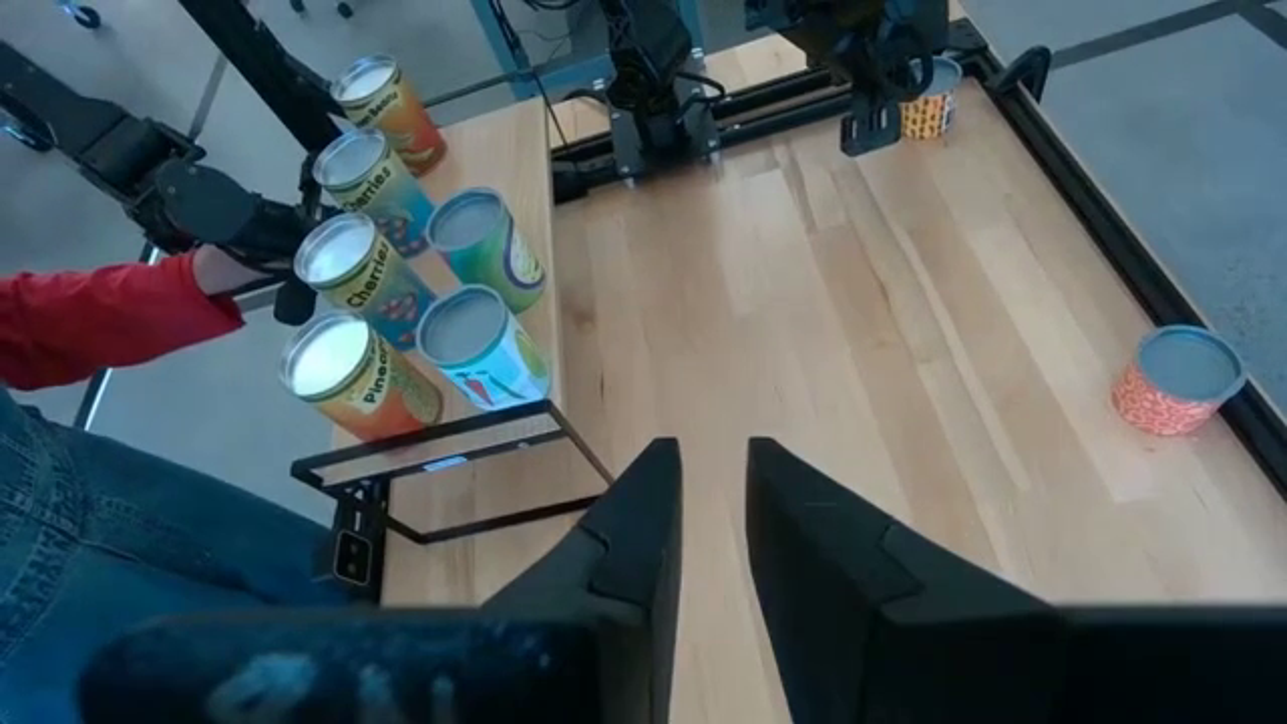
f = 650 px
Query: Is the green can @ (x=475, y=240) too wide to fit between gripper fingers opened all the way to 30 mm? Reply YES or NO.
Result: YES
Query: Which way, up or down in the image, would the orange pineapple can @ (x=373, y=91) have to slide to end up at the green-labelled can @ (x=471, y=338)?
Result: down
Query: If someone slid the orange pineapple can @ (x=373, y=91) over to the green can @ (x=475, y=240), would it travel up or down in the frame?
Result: down
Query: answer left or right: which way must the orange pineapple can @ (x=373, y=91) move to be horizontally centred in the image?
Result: right
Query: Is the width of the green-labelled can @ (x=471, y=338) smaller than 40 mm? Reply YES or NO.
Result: NO
